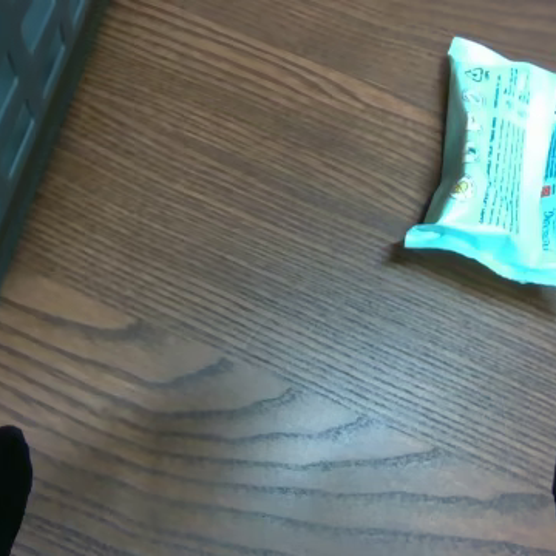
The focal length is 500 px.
Before grasping the teal packet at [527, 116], should you move the gripper right? Return a boolean. Answer: true
How far away does the teal packet sit from the point where this was shot? No need to be exact. Tell me briefly. Answer: Somewhere near 235mm.
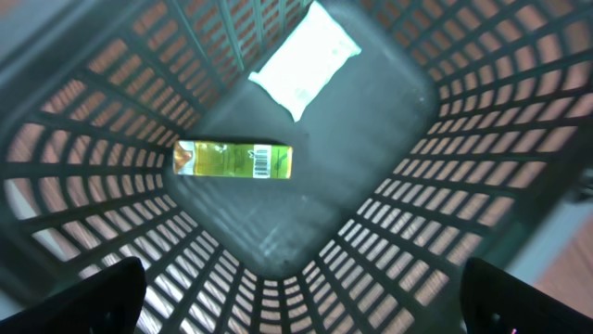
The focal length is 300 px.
Before grasping the barcode, should you move the gripper right? Return a boolean. Answer: false
How far away does the barcode sit from the point where this was shot? No need to be exact. Tell me briefly. Answer: Somewhere near 347mm.
